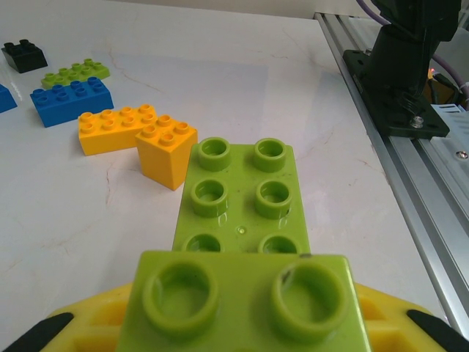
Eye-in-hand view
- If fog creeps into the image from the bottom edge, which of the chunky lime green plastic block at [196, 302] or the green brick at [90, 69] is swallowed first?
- the chunky lime green plastic block
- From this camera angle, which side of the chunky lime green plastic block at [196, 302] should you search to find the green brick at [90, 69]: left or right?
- left
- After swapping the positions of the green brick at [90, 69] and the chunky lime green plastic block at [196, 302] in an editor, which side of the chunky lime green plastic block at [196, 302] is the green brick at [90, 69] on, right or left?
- right
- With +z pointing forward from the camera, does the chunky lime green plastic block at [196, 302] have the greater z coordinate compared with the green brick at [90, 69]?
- no
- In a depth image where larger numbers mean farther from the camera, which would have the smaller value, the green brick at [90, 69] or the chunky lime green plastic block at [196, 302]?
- the chunky lime green plastic block
